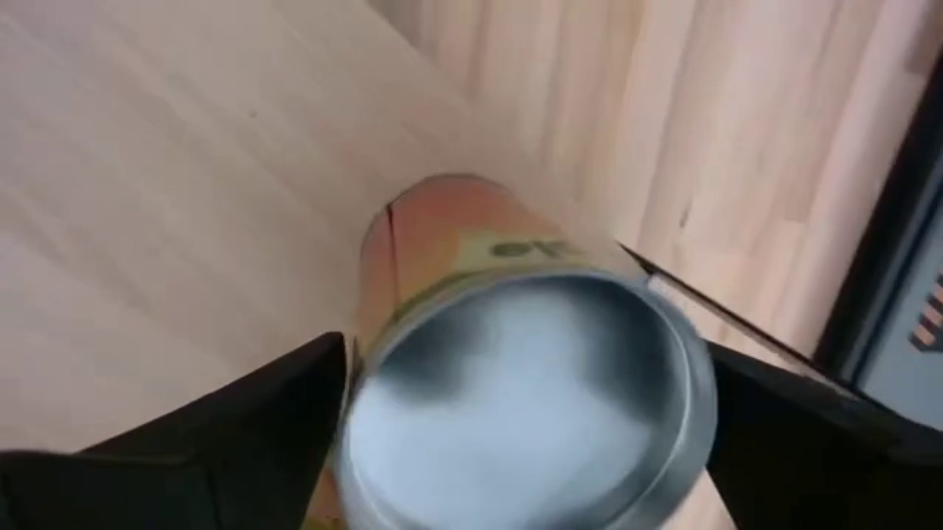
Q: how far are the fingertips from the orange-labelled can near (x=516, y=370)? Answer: About 17 millimetres from the orange-labelled can near (x=516, y=370).
